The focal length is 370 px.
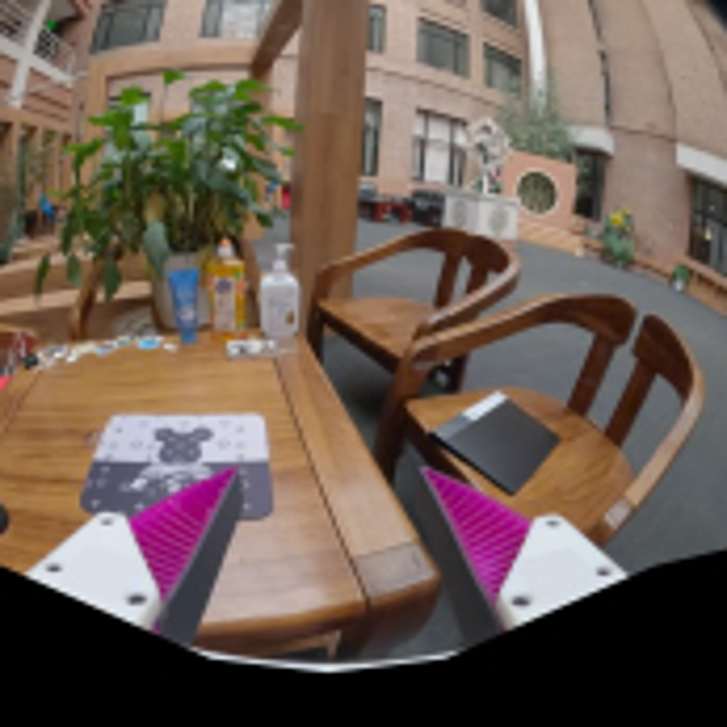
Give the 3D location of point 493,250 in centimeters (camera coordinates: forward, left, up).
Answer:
(137.0, -53.4, 44.6)

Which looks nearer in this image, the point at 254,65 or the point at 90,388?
the point at 90,388

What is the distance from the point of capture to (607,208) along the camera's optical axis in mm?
6366

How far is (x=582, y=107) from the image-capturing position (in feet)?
18.401

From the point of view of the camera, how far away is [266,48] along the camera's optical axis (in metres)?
2.837

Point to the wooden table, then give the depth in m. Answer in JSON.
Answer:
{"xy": [321, 502], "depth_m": 0.419}

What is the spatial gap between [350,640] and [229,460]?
0.294 m

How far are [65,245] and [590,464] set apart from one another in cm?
176.2

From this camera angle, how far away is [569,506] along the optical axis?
63.1cm

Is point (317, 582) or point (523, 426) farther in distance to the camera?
point (523, 426)

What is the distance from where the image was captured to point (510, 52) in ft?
19.341

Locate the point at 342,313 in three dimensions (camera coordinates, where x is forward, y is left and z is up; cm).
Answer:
(140.4, 7.9, 19.3)

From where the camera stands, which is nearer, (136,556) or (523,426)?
(136,556)

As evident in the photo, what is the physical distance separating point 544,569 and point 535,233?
7.608 m

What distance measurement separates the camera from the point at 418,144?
21.488 ft

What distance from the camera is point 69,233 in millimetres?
921

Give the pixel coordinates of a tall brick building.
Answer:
[489,39]

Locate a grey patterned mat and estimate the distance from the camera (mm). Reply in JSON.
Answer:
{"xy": [182, 434], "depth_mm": 482}

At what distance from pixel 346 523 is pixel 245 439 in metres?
0.196

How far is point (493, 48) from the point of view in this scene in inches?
226.02

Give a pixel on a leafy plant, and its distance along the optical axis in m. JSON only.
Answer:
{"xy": [174, 157], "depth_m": 0.925}
